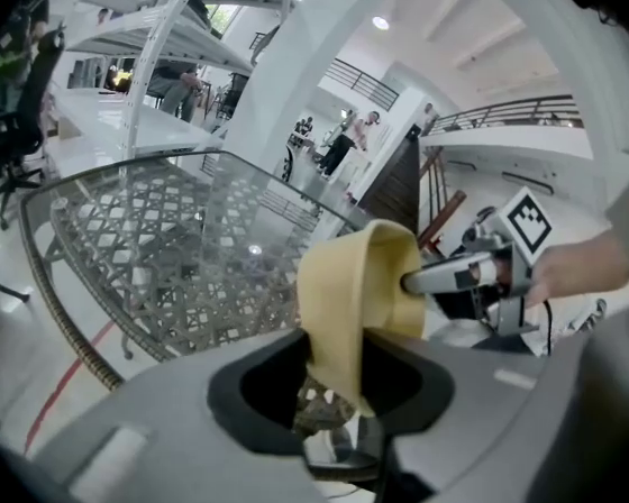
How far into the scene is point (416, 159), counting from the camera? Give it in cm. approx. 374.6 centimeters
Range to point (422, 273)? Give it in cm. approx. 16.4 centimeters
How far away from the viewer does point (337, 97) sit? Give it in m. approx. 4.113 meters
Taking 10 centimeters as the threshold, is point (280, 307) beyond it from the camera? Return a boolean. true
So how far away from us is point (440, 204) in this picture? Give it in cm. approx. 262.1 centimeters
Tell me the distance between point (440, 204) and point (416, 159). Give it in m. approx. 1.978 meters
